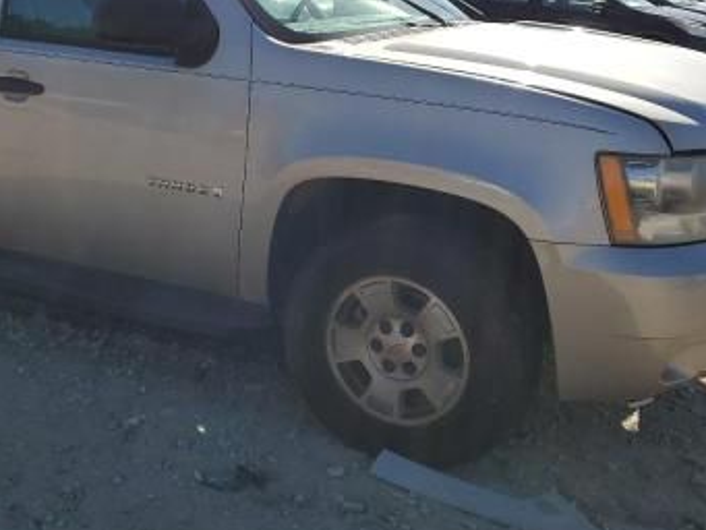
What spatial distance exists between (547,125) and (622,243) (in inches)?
16.3

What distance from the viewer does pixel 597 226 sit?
320cm

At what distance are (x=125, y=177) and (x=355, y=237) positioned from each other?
0.94 meters

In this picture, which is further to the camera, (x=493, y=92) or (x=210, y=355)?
(x=210, y=355)

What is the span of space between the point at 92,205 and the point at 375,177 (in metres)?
1.21

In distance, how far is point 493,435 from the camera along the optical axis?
3567 mm

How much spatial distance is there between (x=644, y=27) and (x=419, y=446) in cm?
1360

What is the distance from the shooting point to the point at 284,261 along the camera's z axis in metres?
3.85

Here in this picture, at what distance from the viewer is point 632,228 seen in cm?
320

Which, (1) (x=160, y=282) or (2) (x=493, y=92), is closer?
(2) (x=493, y=92)

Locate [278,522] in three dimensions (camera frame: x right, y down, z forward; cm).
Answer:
(-24, 82, 336)

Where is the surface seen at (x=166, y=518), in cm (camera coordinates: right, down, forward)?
(-59, 81, 333)

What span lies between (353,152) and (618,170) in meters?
0.83

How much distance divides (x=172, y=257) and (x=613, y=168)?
1.64m

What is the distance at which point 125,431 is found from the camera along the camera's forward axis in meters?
3.82

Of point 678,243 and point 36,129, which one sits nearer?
point 678,243

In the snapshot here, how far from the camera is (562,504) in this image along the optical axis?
3583 mm

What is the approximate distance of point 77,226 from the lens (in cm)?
404

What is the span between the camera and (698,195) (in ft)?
10.7

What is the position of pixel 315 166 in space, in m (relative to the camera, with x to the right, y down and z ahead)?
(-0.13, -0.33, 3.50)

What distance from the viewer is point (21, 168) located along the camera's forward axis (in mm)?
4071
